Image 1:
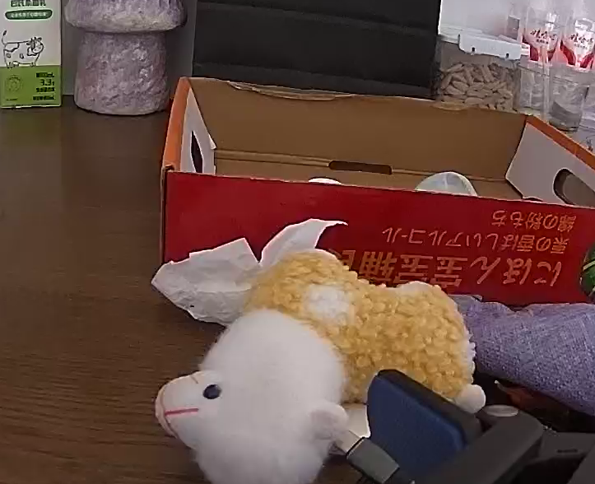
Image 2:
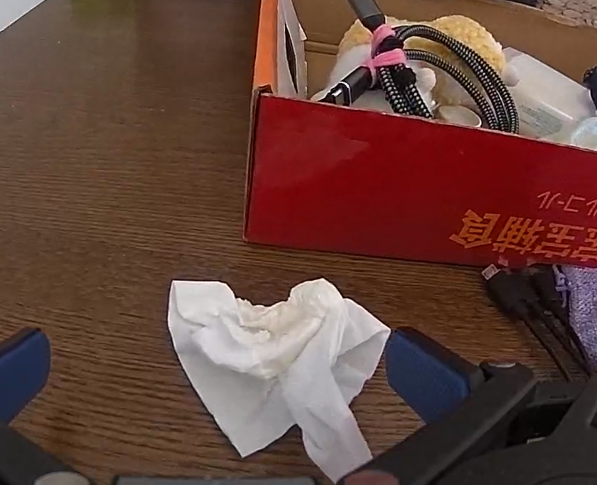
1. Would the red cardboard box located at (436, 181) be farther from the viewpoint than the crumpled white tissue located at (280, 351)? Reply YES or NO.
YES
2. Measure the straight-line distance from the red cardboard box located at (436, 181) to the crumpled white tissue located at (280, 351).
about 88 mm
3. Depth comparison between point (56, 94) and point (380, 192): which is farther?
point (56, 94)
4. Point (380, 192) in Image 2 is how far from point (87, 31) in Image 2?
about 307 mm
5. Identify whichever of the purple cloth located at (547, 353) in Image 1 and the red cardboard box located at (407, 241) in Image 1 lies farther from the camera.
the red cardboard box
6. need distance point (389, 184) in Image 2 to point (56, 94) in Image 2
about 221 mm
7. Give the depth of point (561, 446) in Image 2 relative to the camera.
about 69 mm
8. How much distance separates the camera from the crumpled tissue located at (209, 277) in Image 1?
about 288 mm
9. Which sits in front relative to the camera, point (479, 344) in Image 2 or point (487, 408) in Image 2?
point (487, 408) in Image 2
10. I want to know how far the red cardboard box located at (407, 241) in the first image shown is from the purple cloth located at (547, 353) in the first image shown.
about 105 mm
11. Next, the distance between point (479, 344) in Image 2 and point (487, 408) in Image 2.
about 123 mm
